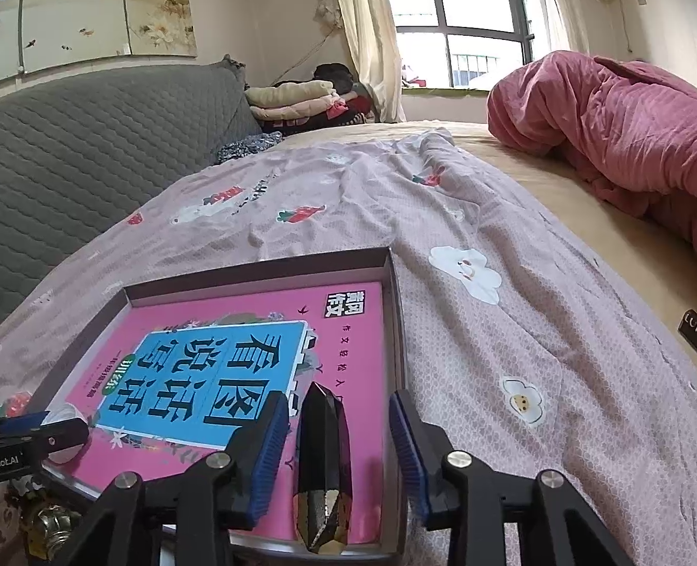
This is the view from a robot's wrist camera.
Work out how far point (260, 208) is from the camera's viewpoint. -> 51.0 centimeters
Estimate how far from the lens point (279, 359) is. -> 21.0 centimeters
What's the range from the camera to point (422, 54)? -> 264.7 centimeters
Now determine: point (255, 438) or point (524, 320), which is farther from the camera? -> point (524, 320)
What's the depth to point (448, 368)? -> 18.3 centimeters
Is point (362, 170) in excess of 100 centimeters from the lens? -> no
what is distance between point (260, 208) and point (524, 320) -> 43.3 centimeters
